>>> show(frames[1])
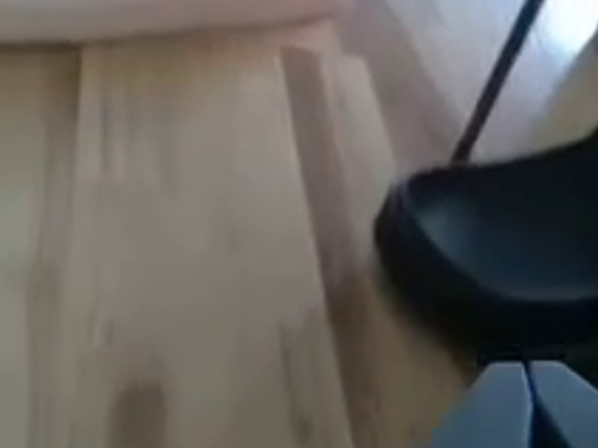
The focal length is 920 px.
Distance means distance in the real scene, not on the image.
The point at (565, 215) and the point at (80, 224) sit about 19.0 centimetres from each other.
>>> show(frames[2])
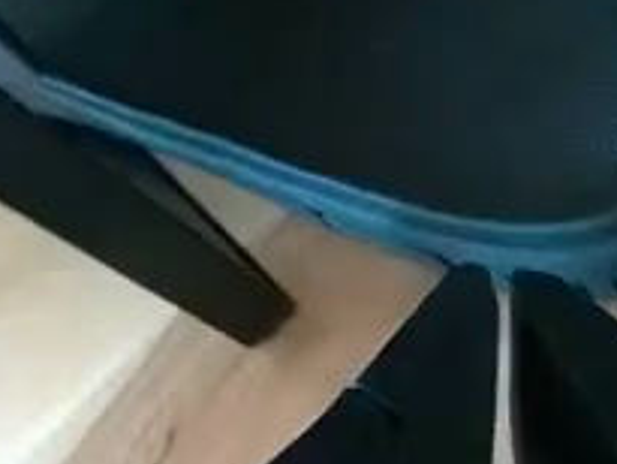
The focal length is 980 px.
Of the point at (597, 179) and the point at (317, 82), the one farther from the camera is the point at (317, 82).
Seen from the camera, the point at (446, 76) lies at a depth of 14.8 centimetres.
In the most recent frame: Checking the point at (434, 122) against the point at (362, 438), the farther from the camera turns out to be the point at (434, 122).
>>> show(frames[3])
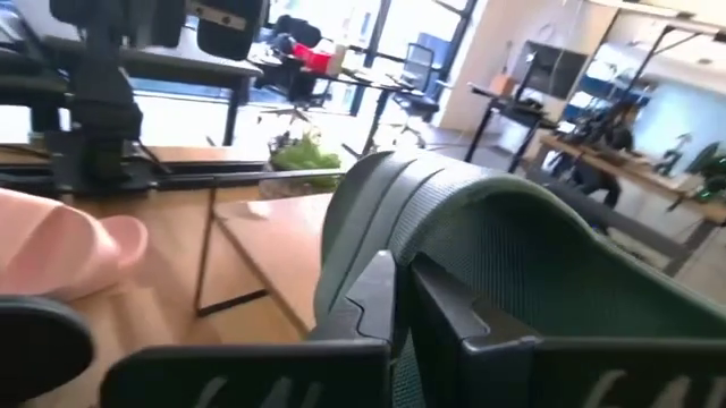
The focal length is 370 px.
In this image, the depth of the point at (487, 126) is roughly 417.0 centimetres.
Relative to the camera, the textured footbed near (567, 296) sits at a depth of 14.5 centimetres.
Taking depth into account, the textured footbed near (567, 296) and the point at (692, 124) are 421.1 centimetres apart.
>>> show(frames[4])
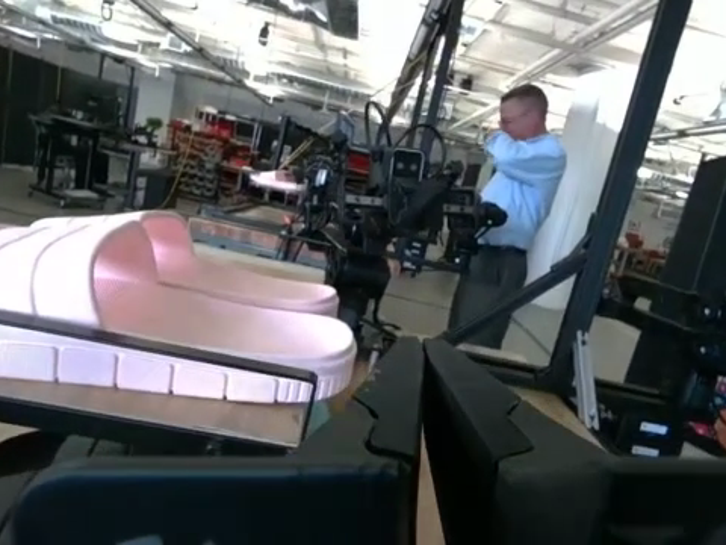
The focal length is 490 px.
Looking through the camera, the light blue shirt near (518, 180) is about 203.3 centimetres away.
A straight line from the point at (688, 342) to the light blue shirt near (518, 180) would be 134.7 centimetres long.
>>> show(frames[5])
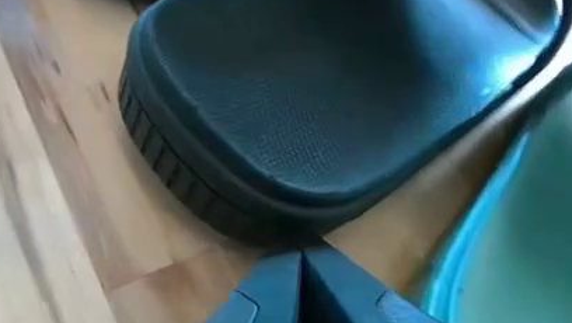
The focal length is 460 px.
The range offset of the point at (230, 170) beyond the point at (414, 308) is 3.8 centimetres.
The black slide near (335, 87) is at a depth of 13.3 centimetres.
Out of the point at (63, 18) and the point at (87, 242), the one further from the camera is the point at (63, 18).
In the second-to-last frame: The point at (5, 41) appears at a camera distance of 490.5 centimetres.
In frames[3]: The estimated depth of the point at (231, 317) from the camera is 44.1 centimetres.
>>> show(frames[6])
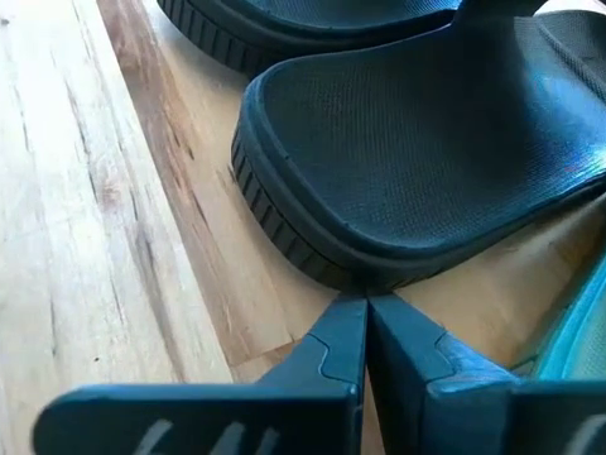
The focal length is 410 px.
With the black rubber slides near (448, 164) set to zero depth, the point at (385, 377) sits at -5.0 centimetres.
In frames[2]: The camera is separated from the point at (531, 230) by 13.2 centimetres.
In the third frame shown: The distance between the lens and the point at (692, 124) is 321.6 centimetres.
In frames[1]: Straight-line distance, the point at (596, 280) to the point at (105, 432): 18.9 centimetres.
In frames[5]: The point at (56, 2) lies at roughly 14.7 centimetres from the camera.
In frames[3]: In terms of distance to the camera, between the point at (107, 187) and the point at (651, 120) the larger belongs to the point at (651, 120).
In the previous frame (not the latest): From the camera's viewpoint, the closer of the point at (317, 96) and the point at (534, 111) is the point at (317, 96).
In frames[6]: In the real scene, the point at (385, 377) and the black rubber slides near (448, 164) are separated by 7.7 centimetres, point to point.
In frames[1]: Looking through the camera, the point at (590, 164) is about 39.8 centimetres away.
